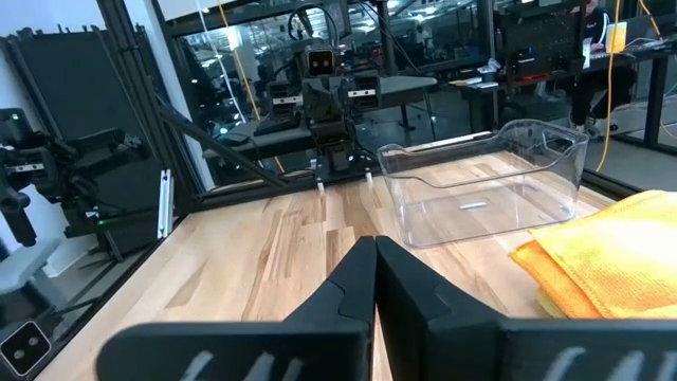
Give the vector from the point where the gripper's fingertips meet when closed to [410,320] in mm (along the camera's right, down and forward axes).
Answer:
(2, 7, -42)

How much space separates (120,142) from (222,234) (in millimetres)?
331

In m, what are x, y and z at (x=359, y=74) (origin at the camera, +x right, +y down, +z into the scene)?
(0.021, -0.199, 0.584)

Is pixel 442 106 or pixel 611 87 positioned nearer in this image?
pixel 611 87

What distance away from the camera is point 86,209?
768mm

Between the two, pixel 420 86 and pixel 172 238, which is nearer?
pixel 172 238

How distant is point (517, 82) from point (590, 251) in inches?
88.49

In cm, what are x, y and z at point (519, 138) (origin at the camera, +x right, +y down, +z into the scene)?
(32.8, -10.2, 64.8)

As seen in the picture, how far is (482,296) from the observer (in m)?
0.349

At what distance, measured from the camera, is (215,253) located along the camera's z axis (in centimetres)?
55.6

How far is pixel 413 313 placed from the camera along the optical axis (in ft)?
0.215

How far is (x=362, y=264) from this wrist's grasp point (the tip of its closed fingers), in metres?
0.027

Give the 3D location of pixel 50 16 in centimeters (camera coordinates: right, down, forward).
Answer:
(-208.4, -123.3, 239.7)

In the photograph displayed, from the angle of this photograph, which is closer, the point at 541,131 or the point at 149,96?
the point at 541,131

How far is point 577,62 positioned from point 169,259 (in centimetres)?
256.2

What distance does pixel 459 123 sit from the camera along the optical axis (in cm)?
304.1

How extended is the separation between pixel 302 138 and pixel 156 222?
487mm

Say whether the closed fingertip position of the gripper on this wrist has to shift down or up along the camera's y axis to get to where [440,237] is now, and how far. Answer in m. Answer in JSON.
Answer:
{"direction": "down", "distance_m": 0.042}

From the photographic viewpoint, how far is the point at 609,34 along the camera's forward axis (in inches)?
91.80

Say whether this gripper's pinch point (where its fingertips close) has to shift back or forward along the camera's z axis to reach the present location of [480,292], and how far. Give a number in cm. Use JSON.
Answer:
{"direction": "forward", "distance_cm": 24.5}

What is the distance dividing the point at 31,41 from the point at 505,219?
2.934 m

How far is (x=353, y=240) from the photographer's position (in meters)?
0.509

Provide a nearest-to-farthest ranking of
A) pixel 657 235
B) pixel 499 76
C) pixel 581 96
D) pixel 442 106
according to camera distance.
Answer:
pixel 657 235
pixel 499 76
pixel 581 96
pixel 442 106

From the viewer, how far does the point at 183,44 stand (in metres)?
2.931

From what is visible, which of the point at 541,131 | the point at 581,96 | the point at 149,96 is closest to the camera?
the point at 541,131

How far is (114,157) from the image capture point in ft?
2.393

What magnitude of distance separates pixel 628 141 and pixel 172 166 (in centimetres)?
351.0
